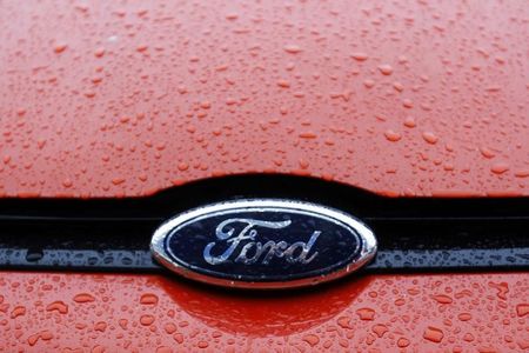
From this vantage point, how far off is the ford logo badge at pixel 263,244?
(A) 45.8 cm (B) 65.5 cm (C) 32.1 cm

(B)

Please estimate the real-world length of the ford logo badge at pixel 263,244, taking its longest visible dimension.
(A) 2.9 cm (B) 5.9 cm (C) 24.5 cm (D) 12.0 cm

(D)

